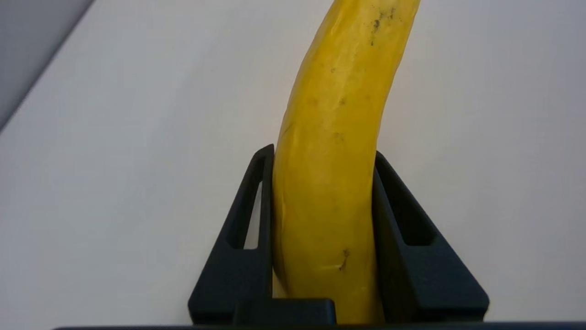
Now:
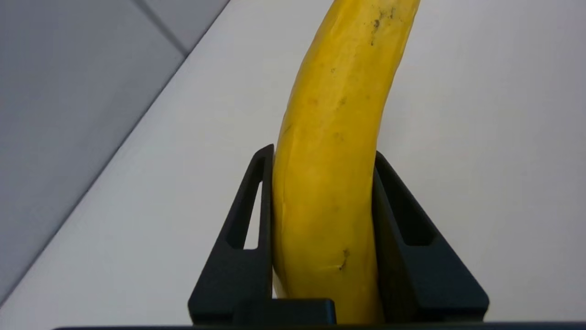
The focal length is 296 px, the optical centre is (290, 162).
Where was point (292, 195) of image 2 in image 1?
moved
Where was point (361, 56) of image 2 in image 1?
moved
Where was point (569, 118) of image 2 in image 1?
out of view
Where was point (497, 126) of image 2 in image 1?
out of view
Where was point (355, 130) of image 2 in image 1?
moved
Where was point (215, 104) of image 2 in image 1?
[92, 272]
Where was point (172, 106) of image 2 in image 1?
out of view
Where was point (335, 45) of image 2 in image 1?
moved
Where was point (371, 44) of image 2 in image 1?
moved
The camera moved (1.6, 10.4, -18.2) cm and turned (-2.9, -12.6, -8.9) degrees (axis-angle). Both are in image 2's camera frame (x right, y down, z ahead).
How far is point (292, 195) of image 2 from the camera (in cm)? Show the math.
In image 1: it moved, so can't triangulate
Estimated depth ≈ 8.3 cm
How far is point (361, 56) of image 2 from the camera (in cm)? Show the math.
In image 1: it moved, so can't triangulate
Estimated depth ≈ 8.3 cm
